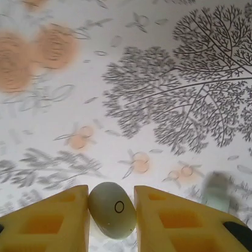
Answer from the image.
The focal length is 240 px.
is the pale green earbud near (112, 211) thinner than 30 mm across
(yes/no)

Yes.

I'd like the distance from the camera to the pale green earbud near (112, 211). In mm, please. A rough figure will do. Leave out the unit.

83

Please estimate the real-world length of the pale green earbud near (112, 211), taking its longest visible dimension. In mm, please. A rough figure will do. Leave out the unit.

21

